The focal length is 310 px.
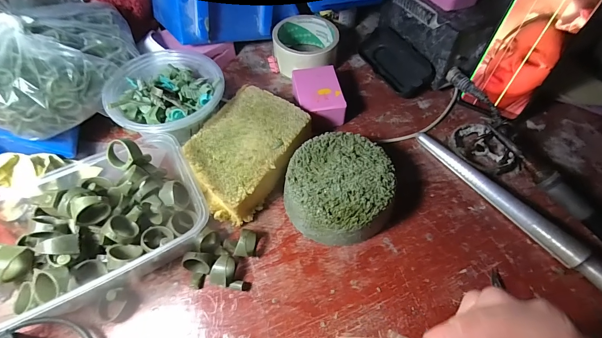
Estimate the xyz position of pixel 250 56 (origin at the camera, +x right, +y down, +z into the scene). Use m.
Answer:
(-0.072, -0.163, 0.443)

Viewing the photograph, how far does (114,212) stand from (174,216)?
45 millimetres

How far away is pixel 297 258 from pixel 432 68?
0.278m

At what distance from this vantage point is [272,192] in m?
0.322

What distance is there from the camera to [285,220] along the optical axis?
30.4 cm

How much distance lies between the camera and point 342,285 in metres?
0.271

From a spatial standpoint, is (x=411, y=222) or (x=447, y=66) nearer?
(x=411, y=222)

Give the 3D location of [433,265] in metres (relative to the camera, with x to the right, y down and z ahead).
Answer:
(0.124, 0.090, 0.280)

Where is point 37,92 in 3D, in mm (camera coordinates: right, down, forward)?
(-223, -65, 267)

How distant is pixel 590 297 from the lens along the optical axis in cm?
25.9

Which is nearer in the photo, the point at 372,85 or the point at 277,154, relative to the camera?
the point at 277,154

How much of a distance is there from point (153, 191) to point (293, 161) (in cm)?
12.6

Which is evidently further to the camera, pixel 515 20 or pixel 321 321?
pixel 515 20

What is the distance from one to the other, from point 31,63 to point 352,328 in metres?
0.357

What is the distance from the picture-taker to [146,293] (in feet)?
0.890

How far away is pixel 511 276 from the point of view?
10.53 inches

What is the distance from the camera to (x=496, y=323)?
0.113m

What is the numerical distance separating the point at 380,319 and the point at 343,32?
36.9 centimetres

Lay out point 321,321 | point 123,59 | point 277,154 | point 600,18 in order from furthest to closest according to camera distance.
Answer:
point 600,18 → point 123,59 → point 277,154 → point 321,321

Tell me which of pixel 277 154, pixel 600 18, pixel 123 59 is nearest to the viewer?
pixel 277 154

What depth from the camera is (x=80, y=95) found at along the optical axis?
11.55 inches

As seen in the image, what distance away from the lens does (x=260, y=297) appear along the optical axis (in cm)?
26.4

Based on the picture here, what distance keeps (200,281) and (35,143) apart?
200 mm
